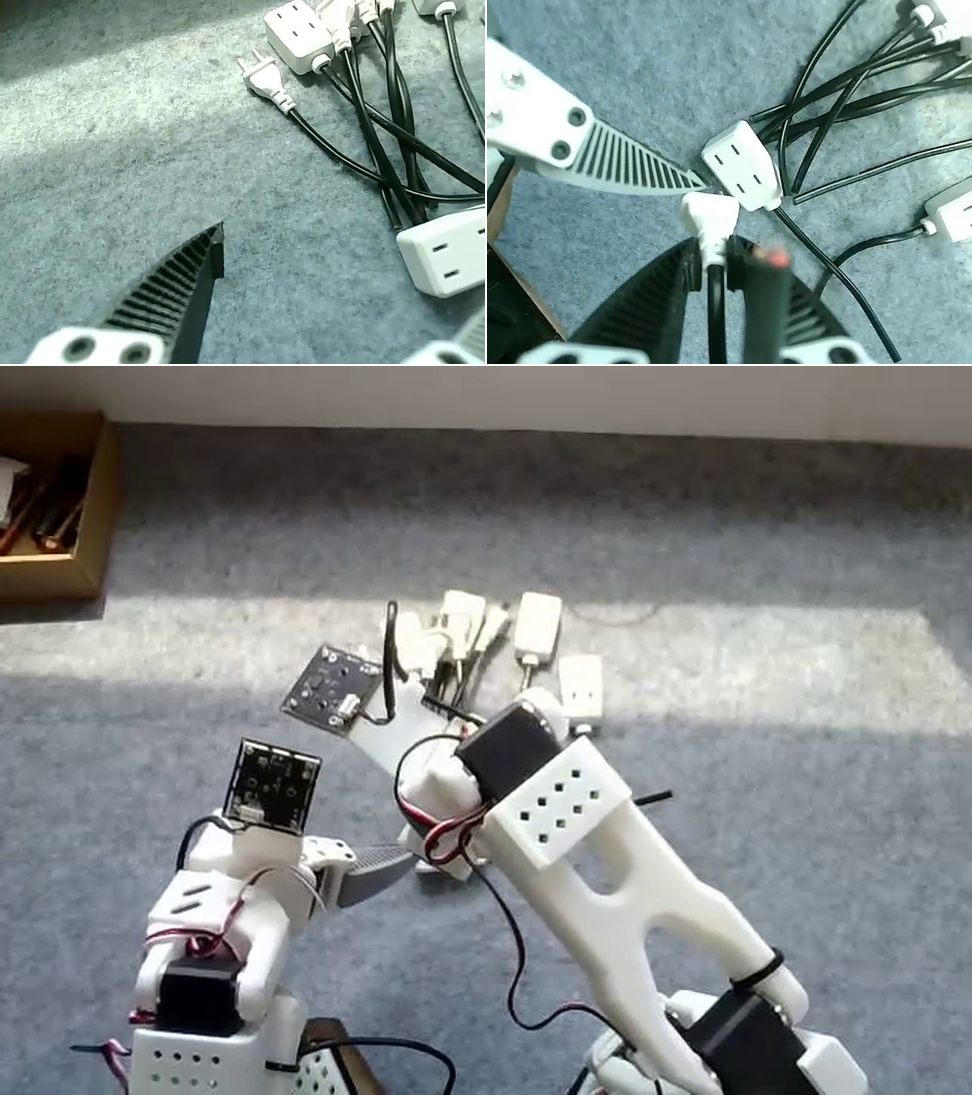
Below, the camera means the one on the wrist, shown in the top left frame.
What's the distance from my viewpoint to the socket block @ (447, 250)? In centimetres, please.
14.9 centimetres, roughly.
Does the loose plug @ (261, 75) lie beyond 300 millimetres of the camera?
No.
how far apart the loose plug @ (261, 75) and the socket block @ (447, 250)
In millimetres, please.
roughly 142 millimetres
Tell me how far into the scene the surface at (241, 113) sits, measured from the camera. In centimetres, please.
22.4 centimetres or so.
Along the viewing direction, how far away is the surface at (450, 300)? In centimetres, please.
About 16.2 centimetres from the camera.
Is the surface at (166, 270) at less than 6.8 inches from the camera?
Yes.
